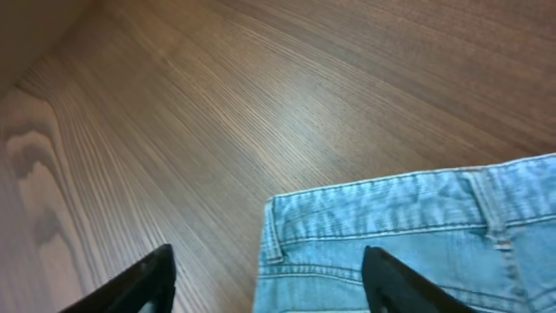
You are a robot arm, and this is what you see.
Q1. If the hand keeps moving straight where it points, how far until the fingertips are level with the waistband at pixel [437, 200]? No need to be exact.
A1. Approximately 3 inches.

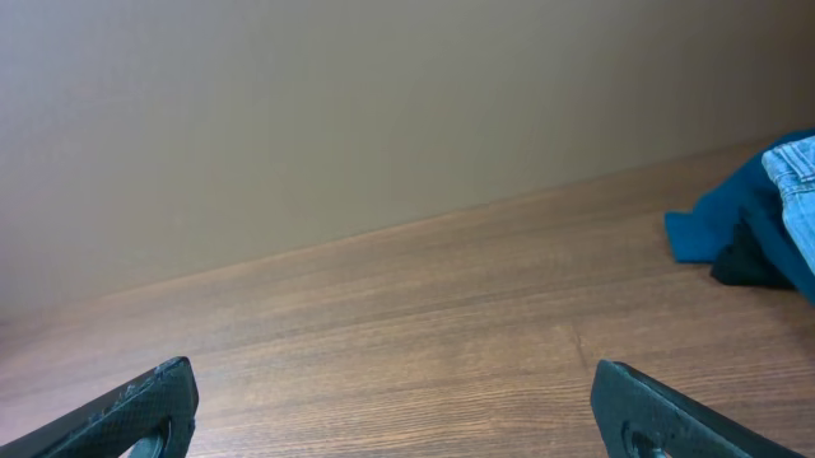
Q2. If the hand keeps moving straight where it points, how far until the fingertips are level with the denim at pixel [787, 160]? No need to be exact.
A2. Approximately 11 inches.

